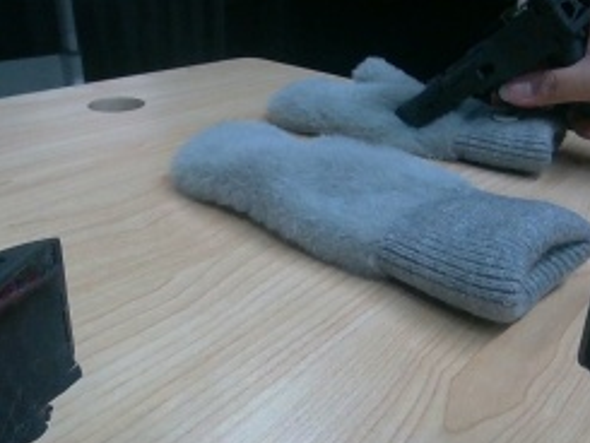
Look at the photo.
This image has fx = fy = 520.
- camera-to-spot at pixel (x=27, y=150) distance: 0.36 m
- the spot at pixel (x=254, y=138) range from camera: 0.31 m
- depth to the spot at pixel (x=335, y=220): 0.24 m
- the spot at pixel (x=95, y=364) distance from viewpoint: 0.18 m
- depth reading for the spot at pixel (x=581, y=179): 0.36 m
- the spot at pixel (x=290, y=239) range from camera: 0.26 m
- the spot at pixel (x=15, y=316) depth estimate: 0.07 m
